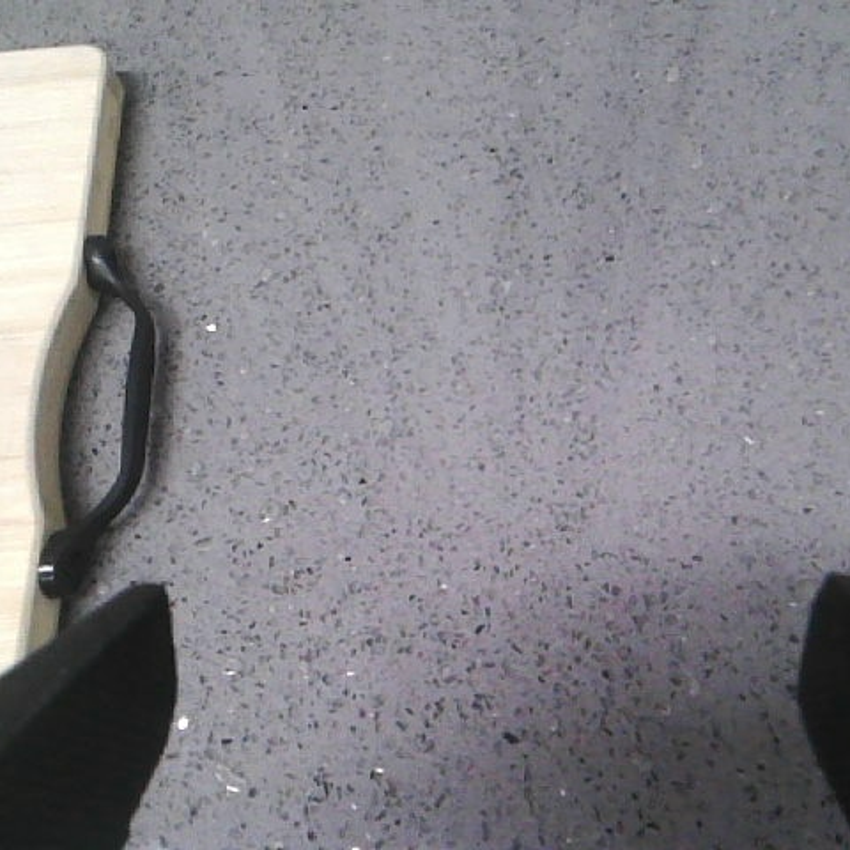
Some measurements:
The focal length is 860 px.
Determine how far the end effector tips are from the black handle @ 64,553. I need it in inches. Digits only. 6.5
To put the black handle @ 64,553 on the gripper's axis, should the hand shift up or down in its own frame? down
